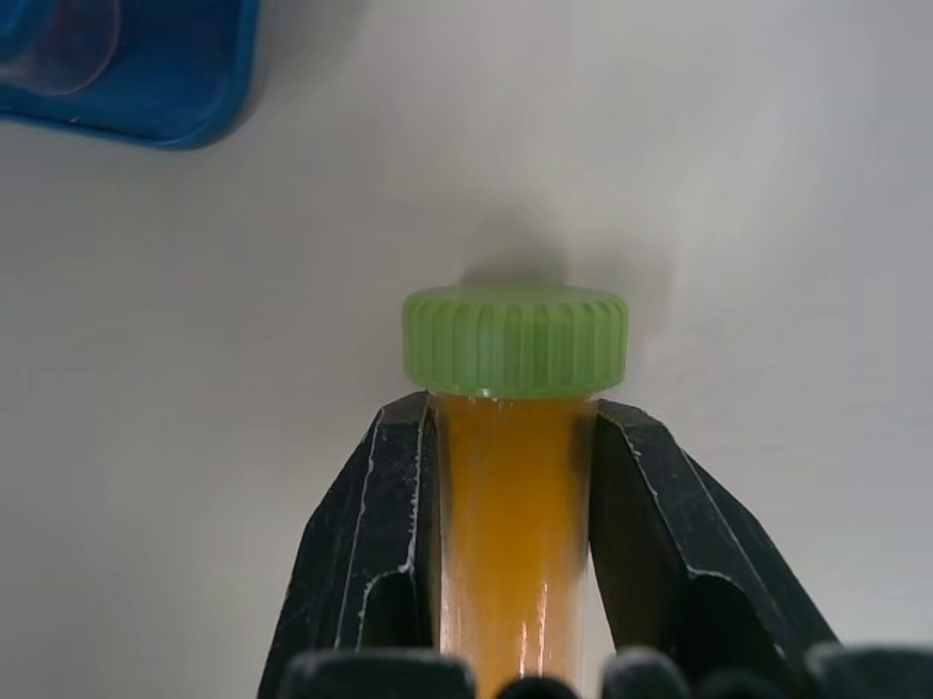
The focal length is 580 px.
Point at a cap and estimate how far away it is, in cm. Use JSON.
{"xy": [513, 341], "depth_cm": 7.5}
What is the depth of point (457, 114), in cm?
10.9
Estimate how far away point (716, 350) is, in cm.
11.4
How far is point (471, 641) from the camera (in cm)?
8.9
